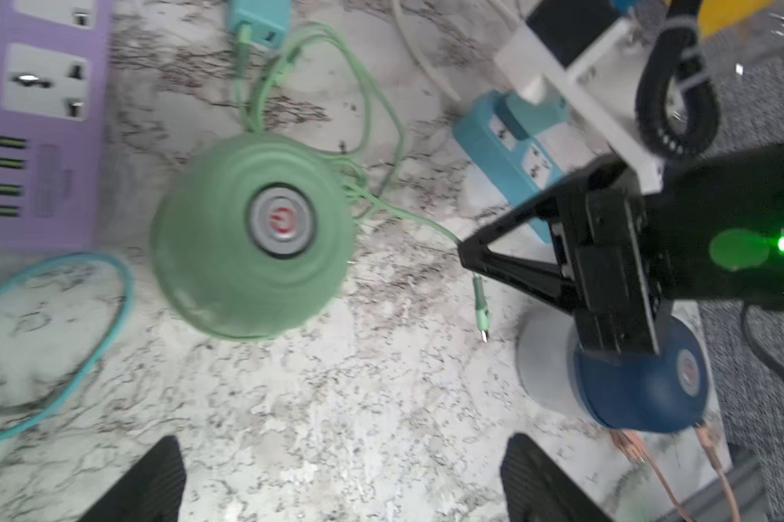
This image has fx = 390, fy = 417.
To aim the arm at the purple power strip, jog it 14.2 cm left and 6.1 cm up.
For the TCP to aim directly at the mint green grinder, the required in-plane correction is 3.1 cm left and 1.9 cm up.
Along its own axes, the gripper should go toward the teal adapter by 5.1 cm left and 9.8 cm up.
The forward distance from the fingertips along the approach axis to the purple power strip is 13.6 cm.
For the fingertips to be even with the teal adapter, the arm must advance 23.6 cm.
